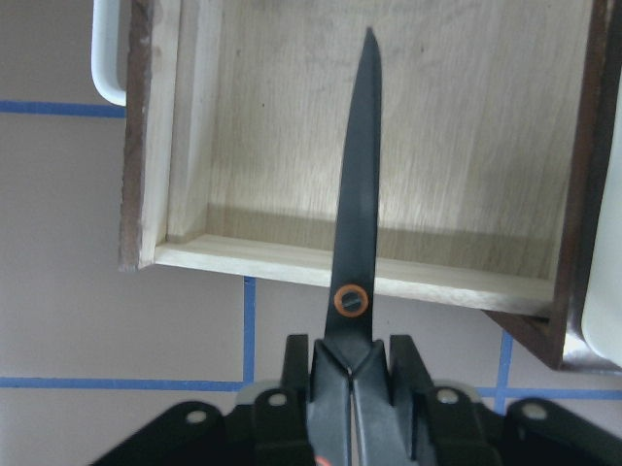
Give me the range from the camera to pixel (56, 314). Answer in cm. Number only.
39.2
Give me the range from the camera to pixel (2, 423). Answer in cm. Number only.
40.4
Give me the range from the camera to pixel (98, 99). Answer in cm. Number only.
37.0
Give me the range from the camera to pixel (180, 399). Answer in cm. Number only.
40.6
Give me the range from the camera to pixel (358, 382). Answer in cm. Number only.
13.5
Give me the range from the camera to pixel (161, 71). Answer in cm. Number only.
21.2
